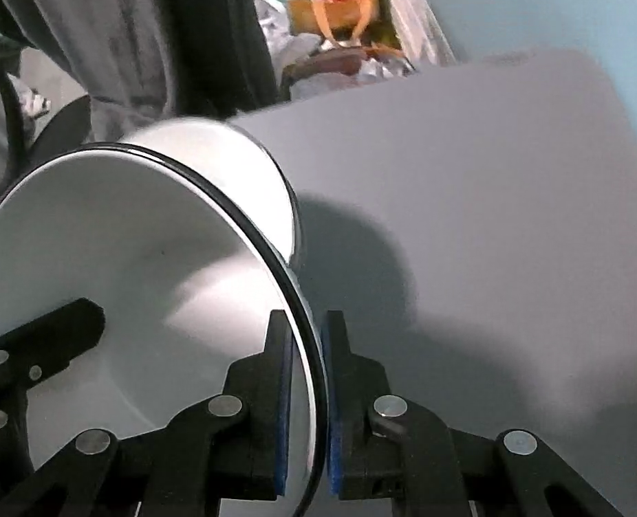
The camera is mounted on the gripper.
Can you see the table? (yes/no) yes
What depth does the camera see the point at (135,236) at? 12 centimetres
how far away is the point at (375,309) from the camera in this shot 23 centimetres
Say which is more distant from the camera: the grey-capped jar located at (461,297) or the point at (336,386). I can't tell, because I don't see any grey-capped jar.
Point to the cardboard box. I can't find the cardboard box in this picture.
